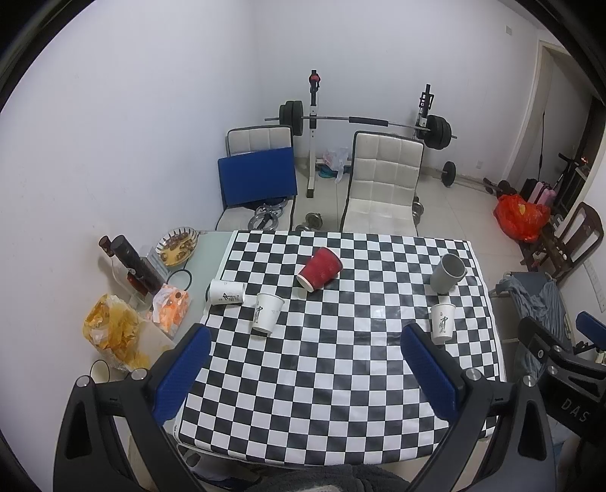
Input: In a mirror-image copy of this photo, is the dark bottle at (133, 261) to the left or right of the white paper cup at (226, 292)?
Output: right
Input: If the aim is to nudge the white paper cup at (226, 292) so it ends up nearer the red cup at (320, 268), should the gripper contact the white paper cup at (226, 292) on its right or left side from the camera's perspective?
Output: left
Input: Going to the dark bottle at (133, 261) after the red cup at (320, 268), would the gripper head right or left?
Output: left
